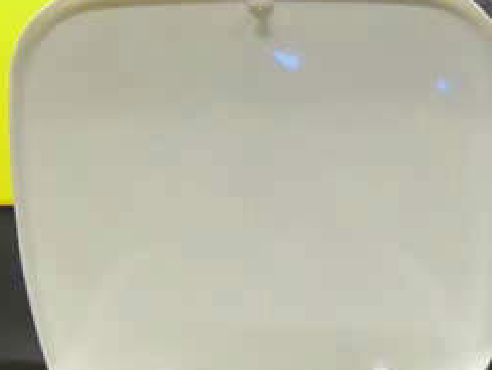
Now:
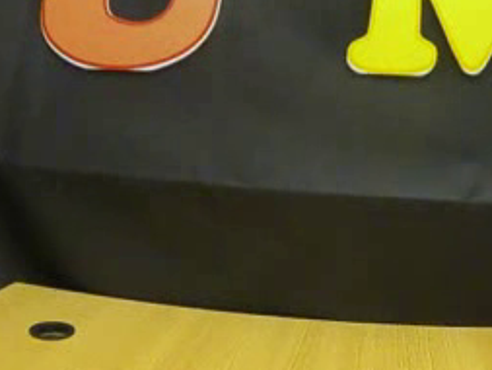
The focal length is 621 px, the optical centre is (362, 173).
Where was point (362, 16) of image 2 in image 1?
out of view
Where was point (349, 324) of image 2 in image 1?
out of view
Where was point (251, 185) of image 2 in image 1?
out of view
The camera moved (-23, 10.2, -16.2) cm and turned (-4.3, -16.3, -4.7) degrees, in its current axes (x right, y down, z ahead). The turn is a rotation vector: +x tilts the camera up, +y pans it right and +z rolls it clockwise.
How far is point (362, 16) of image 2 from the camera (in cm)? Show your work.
Match in image 1: out of view, so can't triangulate
Depth by eye ≈ 74.1 cm
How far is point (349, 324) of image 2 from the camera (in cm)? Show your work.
Match in image 1: out of view, so can't triangulate
Depth by eye ≈ 73.3 cm
